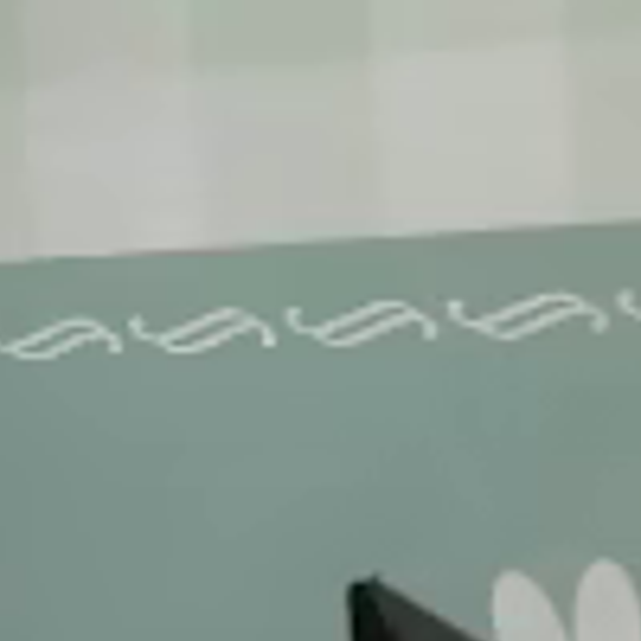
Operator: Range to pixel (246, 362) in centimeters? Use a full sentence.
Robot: The estimated depth of pixel (246, 362) from the camera is 33.0 centimeters.
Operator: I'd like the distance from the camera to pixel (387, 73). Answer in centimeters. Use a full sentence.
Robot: Pixel (387, 73) appears at a camera distance of 32.4 centimeters.
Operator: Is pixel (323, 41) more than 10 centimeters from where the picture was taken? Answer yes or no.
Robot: Yes
